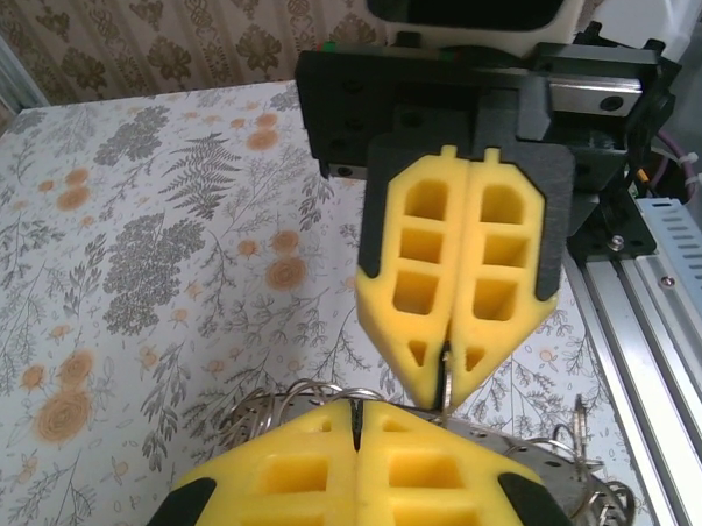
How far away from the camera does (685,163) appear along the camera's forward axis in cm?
45.2

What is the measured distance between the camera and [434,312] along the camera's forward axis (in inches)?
4.40

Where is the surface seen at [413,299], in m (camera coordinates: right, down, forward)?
(0.017, 0.010, 0.122)

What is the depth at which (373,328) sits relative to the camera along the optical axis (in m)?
0.12

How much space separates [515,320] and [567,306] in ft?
1.01

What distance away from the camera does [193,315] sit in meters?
0.42

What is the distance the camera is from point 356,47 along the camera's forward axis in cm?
12.9

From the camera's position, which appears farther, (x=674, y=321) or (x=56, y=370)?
(x=56, y=370)

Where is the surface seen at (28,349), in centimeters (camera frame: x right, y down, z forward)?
(-29.9, 8.1, 41.6)

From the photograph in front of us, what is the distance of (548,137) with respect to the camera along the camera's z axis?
11.8 cm

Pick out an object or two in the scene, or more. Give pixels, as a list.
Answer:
- keyring (529, 455)

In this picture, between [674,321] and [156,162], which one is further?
[156,162]

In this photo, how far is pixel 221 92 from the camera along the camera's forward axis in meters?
0.65

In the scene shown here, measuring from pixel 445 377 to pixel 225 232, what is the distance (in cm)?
40.4

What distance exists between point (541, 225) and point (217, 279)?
0.37 metres

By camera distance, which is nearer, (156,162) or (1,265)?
(1,265)

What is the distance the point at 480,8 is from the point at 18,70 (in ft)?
2.75

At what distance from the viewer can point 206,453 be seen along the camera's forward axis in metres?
0.34
